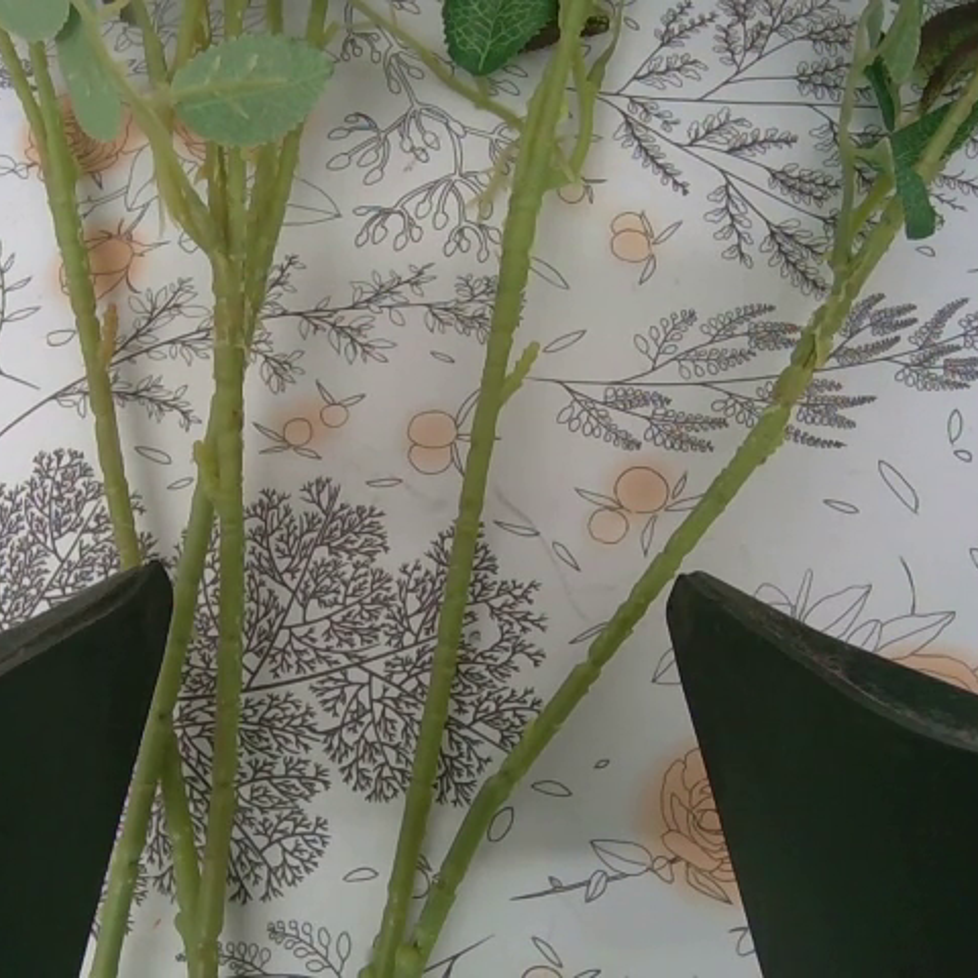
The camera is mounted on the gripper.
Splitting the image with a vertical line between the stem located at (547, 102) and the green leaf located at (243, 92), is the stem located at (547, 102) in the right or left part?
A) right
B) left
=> A
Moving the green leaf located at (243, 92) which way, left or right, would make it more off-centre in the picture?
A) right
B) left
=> B
